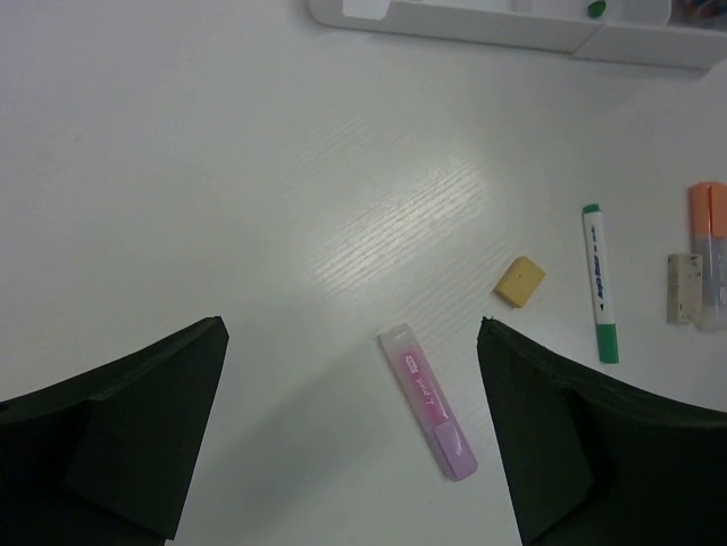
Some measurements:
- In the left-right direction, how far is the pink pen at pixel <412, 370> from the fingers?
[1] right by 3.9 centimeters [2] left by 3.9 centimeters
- 1
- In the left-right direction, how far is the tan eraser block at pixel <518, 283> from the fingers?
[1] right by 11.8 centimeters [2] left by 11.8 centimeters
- 1
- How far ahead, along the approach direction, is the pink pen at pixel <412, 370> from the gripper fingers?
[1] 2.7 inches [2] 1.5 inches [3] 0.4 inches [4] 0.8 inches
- 1
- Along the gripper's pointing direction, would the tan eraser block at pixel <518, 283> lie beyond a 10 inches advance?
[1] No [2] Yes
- 1
